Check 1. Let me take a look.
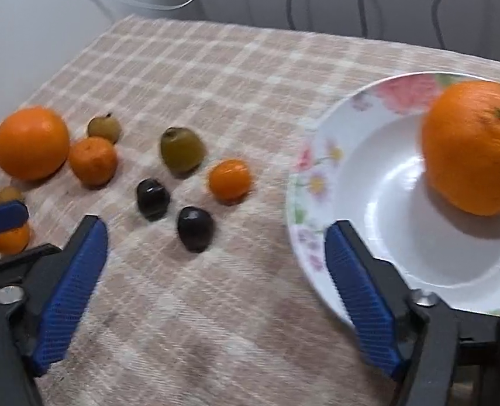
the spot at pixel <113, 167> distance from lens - 10.3in
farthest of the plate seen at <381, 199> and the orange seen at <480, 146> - the plate
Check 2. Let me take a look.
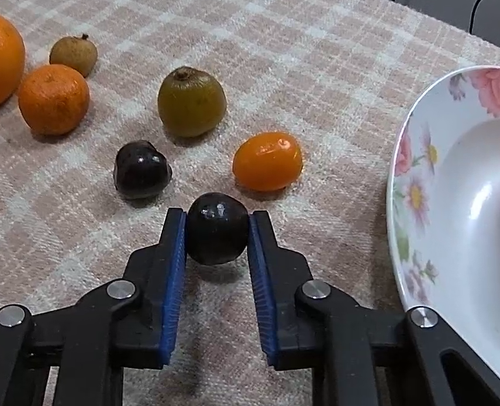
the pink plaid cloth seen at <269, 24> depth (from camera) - 8.4in
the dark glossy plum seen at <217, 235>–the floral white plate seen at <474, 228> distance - 4.4in
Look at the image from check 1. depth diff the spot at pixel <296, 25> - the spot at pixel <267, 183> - 11.6in
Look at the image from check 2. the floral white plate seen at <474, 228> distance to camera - 5.4in
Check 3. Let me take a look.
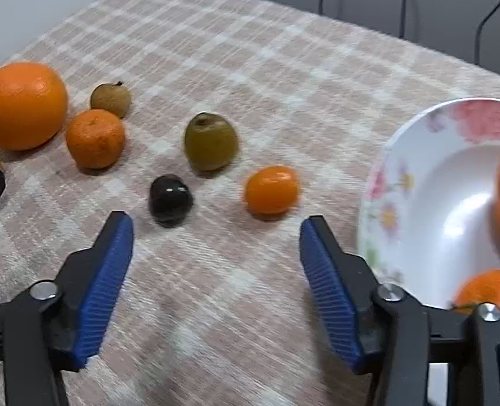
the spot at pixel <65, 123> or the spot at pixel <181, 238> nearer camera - the spot at pixel <181, 238>
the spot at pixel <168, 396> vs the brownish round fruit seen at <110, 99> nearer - the spot at pixel <168, 396>
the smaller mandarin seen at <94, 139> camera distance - 7.8in
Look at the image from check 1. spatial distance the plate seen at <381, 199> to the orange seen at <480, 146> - 2.7in
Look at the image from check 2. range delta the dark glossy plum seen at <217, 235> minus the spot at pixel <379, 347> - 1.6in
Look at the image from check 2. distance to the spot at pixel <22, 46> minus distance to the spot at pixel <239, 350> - 2.1in
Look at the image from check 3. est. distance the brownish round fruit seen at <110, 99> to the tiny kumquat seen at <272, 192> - 5.3in
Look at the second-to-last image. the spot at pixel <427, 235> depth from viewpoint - 4.7in
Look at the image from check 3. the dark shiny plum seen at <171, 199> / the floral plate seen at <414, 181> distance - 4.8in
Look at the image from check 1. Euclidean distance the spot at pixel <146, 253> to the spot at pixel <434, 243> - 6.6in
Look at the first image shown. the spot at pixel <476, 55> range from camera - 15.7in
